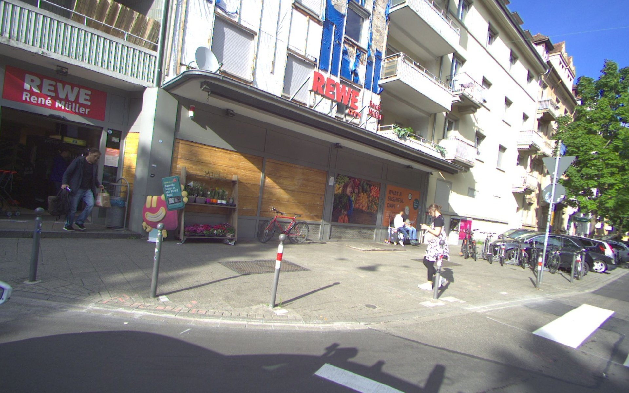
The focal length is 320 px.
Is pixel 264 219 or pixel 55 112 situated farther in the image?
pixel 264 219

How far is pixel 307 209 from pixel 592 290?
29.6 ft

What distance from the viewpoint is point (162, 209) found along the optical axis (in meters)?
7.64

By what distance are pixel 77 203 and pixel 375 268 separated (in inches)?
270

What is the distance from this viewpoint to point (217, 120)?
28.4 feet

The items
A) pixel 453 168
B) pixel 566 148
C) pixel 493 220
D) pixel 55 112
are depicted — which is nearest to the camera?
pixel 55 112

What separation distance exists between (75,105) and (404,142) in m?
10.7

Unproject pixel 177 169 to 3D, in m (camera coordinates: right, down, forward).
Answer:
(-3.48, -0.88, 8.12)

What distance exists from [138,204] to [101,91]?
2.81 metres

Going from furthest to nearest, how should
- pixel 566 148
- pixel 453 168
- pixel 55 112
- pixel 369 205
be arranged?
pixel 453 168 → pixel 369 205 → pixel 566 148 → pixel 55 112

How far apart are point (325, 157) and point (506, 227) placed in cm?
1956

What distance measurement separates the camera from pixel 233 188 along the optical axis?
9016mm

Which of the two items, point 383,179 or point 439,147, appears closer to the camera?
point 383,179

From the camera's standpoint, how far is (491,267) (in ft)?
37.4

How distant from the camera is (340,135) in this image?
952 cm

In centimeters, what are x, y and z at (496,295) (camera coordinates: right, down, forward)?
(389, 187, 698)

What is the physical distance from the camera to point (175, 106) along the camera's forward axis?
786 cm

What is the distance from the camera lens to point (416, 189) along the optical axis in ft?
51.0

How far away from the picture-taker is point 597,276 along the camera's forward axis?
13.3 m

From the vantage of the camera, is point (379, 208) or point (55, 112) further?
point (379, 208)

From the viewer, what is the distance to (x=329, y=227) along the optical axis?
38.6 feet

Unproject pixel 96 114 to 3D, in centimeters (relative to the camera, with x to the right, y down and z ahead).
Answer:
(-529, -210, 778)

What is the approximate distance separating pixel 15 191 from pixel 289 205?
9.07 m
